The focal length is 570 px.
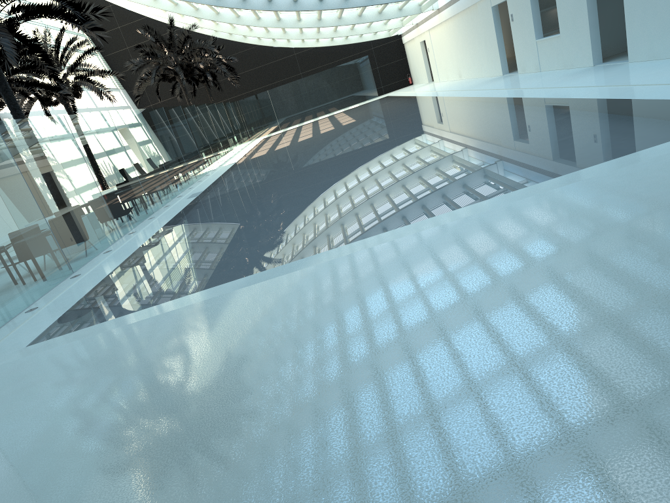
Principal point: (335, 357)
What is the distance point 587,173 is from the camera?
18.8 ft

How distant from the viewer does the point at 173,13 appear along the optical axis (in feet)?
104

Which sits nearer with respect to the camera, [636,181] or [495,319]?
[495,319]

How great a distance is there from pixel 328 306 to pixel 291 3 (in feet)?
70.1

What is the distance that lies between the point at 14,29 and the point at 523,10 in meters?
14.1

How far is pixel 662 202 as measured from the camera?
14.0ft

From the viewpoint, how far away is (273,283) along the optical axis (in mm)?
5600

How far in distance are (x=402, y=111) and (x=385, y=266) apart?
1847 centimetres

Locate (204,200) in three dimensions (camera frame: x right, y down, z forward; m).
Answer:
(-3.41, -4.12, 14.91)

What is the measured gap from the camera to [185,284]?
693cm

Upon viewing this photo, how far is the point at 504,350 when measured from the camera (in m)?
3.04

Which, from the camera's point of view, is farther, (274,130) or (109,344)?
(274,130)

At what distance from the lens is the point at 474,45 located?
23433 mm

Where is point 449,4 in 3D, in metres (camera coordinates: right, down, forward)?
(5.00, -15.45, 25.00)

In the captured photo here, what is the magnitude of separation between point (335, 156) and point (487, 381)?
12.7 metres

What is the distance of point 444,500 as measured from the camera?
2168 mm

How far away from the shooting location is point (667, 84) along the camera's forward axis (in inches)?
344

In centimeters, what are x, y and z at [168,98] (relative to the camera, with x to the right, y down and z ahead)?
(-1155, -1796, 3957)

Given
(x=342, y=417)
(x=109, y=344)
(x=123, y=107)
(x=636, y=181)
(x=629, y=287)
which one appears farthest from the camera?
(x=123, y=107)

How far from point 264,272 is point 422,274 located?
2.31m

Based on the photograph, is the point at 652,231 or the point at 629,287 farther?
the point at 652,231

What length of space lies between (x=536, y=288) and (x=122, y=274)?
277 inches

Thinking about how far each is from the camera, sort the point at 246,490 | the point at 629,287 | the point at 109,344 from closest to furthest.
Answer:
the point at 246,490 < the point at 629,287 < the point at 109,344
